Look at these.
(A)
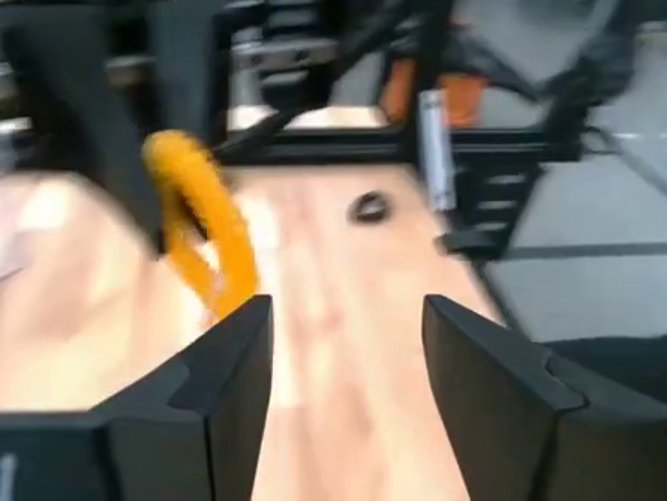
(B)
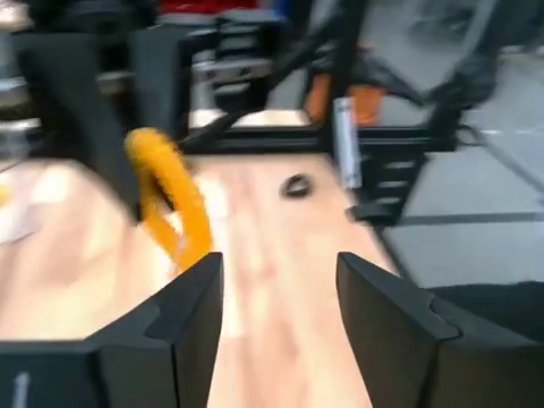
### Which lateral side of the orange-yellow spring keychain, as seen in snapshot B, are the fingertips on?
right

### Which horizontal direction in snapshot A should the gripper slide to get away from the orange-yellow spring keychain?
right

